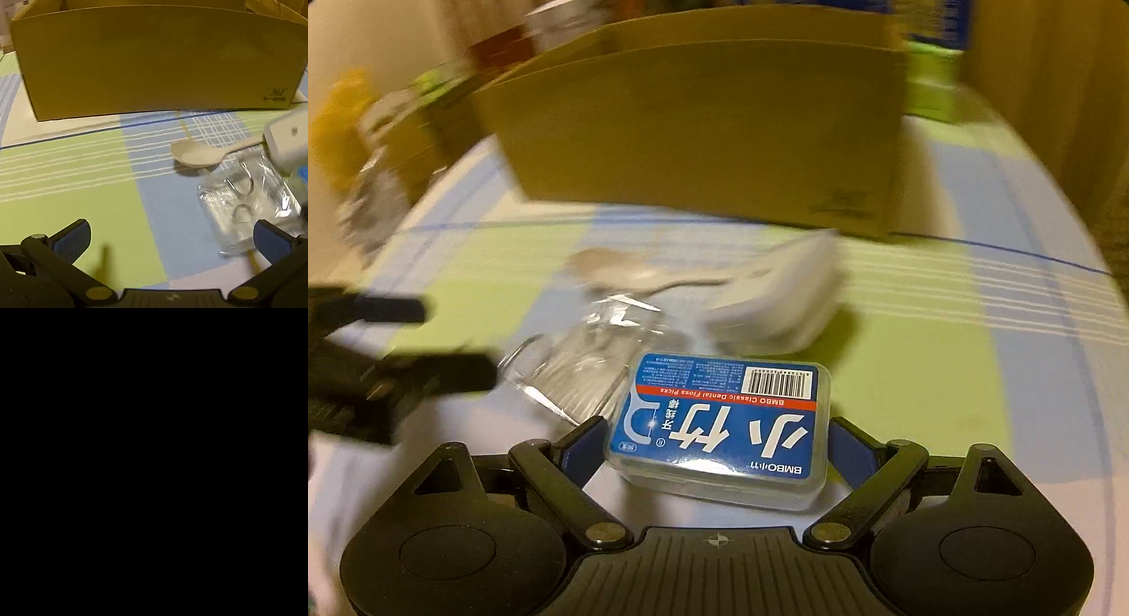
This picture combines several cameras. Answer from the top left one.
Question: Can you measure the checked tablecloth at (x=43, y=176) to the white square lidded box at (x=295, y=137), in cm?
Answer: 24.7

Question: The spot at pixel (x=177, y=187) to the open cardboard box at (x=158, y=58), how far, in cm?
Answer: 12.6

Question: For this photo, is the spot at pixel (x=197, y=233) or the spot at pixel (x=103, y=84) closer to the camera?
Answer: spot at pixel (x=197, y=233)

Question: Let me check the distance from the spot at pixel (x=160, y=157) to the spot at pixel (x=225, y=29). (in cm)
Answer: 14.2

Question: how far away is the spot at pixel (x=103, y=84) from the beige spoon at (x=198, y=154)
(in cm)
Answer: 12.1

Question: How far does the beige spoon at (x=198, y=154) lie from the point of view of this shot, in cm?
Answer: 24.5

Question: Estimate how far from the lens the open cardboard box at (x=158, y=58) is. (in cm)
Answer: 23.5

